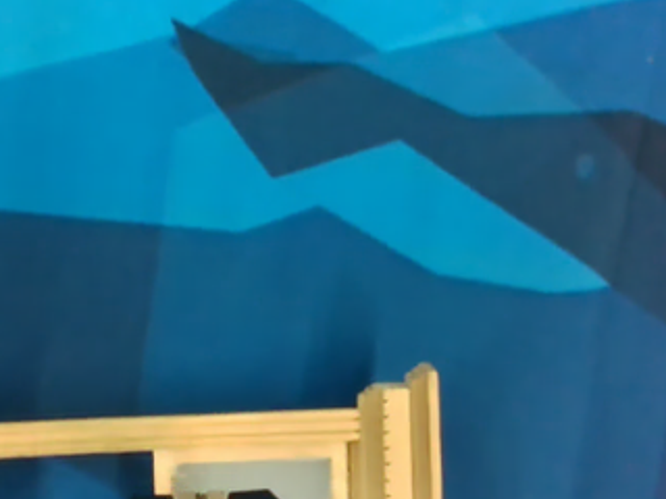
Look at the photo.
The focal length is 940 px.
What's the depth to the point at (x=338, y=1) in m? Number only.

0.279

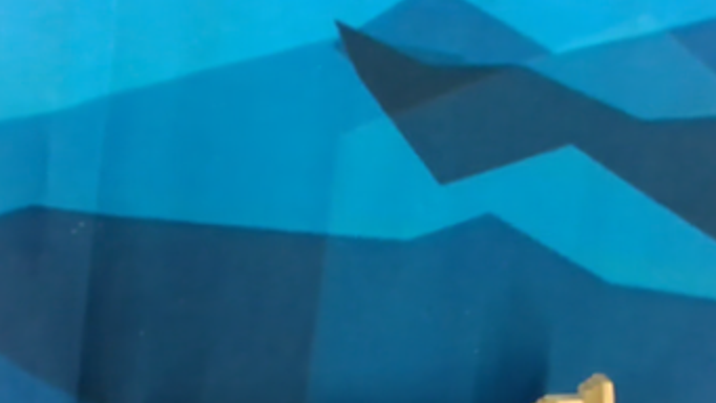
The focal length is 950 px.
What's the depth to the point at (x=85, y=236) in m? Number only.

0.270

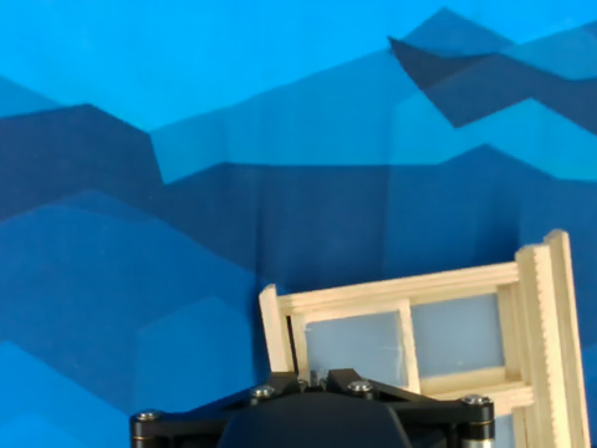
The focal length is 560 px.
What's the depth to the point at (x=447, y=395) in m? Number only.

0.283

